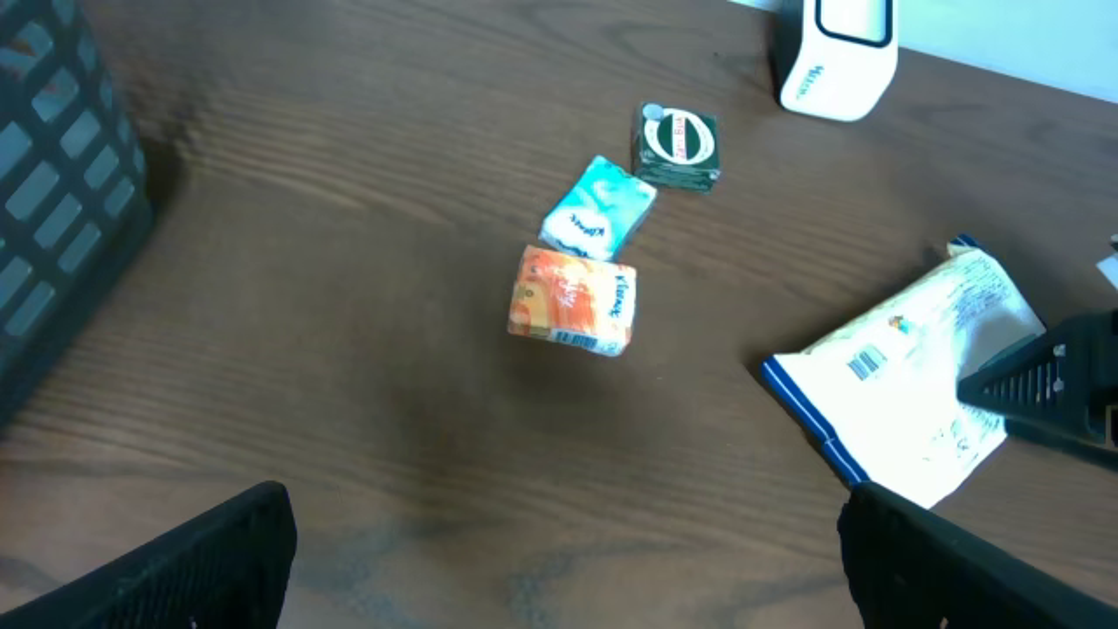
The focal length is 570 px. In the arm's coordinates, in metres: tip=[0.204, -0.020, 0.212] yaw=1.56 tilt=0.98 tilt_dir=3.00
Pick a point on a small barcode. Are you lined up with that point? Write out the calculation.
Small barcode: pixel (869, 366)
Spot straight below the gripper: (470, 590)
Gap right in the image ≈ 0.236 m
Gap up in the image ≈ 0.132 m
Image right, in the arm's axes = (cos(yaw), sin(yaw)) = (cos(1.56), sin(1.56)) = (0.011, 1.000)
Image up, in the arm's axes = (-sin(yaw), cos(yaw)) = (-1.000, 0.011)
Move = gap right · image right + gap up · image up = 0.236 · (0.011, 1.000) + 0.132 · (-1.000, 0.011) = (-0.129, 0.237) m
New position = tip + move = (0.204, -0.020) + (-0.129, 0.237) = (0.075, 0.217) m
Distance to move = √((-0.129)² + 0.237²) = 0.270 m
Lined up (within 0.02 m)? 0.270 ≥ 0.02, so no
